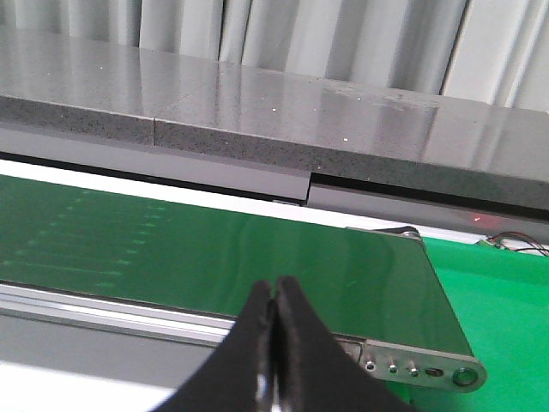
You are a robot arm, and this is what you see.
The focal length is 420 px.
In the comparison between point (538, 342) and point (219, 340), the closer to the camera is point (219, 340).
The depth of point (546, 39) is 1011 mm.
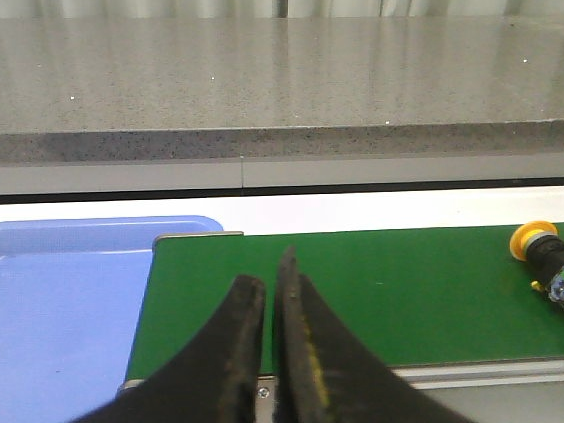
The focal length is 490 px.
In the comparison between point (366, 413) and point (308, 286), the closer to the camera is point (366, 413).
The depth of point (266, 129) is 570 mm.
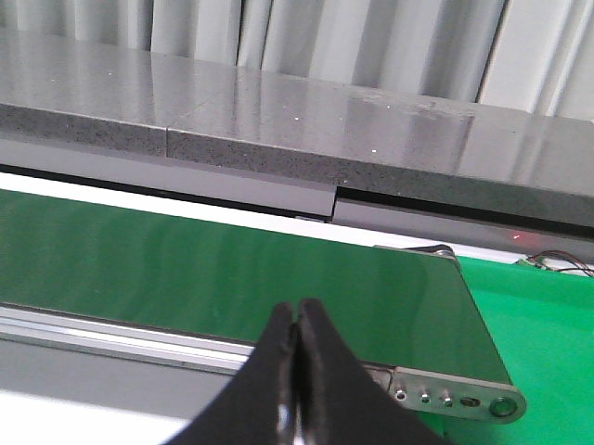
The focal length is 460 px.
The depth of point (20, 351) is 330 mm.
